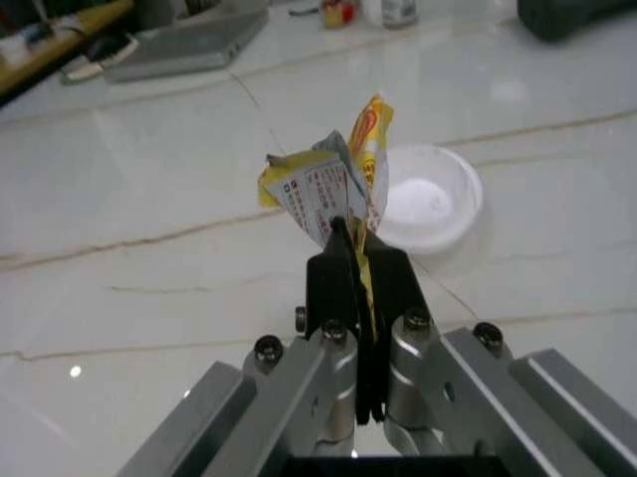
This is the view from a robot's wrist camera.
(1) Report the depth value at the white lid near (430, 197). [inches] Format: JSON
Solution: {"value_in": 10.4}
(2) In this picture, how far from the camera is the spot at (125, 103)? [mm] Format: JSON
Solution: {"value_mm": 575}
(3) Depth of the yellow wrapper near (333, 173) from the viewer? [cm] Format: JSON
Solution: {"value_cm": 13.7}
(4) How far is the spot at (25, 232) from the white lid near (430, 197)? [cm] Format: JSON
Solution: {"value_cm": 46.7}
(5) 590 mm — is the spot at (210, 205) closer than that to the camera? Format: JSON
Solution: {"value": true}
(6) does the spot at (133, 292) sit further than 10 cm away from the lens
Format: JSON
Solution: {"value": true}
